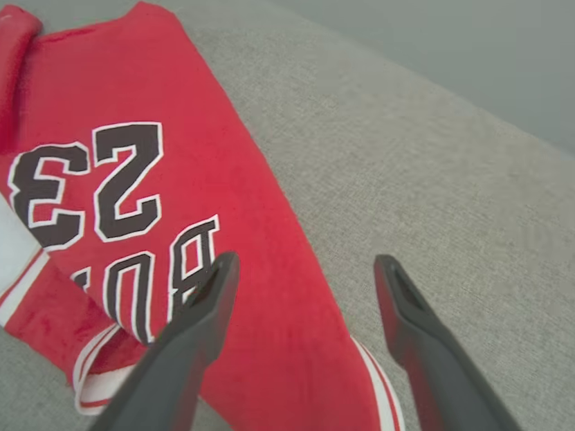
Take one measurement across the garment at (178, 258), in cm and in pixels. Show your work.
Actual span ≈ 16.5 cm
Opposite edges: (29, 345), (285, 196)
Span in pixels = √((285 − 29)² + (345 − 196)²) = 296 px
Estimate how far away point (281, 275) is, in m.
0.171
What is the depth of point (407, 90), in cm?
29.6
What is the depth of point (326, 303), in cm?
16.1
